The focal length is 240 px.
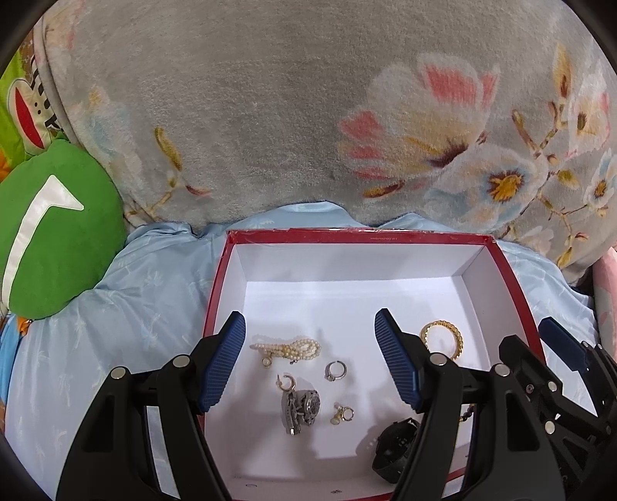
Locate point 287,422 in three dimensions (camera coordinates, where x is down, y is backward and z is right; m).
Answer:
(0.168, -0.185, -0.020)

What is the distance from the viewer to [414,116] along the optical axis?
8.05 inches

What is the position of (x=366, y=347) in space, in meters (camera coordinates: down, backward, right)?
(0.109, -0.245, 0.065)

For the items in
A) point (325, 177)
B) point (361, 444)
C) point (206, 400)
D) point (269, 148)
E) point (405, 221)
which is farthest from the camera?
point (405, 221)

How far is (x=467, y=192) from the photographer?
283 mm

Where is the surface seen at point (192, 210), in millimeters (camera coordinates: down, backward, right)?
(-64, -346, -186)

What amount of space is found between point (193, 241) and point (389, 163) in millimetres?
307

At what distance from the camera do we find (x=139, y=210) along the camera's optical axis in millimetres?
358

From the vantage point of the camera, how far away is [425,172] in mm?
268

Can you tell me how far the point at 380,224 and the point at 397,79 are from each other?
227 millimetres

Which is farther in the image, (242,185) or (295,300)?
(242,185)

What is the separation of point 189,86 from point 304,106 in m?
0.13

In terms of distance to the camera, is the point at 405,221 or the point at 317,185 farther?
the point at 405,221

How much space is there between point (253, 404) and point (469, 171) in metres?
0.38

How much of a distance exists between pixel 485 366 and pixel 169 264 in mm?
450

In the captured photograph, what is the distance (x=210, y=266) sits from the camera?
30.4cm

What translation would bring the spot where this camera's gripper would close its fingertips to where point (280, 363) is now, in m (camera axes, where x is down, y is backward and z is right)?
(0.086, -0.100, -0.030)

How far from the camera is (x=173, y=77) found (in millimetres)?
174

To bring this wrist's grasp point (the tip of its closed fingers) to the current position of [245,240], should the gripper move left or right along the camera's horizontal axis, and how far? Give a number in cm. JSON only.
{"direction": "left", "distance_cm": 6.5}

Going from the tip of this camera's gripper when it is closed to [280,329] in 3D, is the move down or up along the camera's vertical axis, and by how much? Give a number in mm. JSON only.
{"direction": "down", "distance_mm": 55}

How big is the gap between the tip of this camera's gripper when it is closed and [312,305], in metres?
0.15

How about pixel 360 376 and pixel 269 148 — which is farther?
pixel 269 148

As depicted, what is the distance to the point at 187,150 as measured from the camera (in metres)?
0.26

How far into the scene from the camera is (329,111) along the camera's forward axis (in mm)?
216

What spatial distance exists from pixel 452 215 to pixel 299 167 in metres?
0.25

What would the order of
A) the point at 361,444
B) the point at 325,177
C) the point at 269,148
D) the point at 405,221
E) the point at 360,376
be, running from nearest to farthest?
the point at 361,444 < the point at 360,376 < the point at 269,148 < the point at 325,177 < the point at 405,221

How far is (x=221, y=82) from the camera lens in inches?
7.43
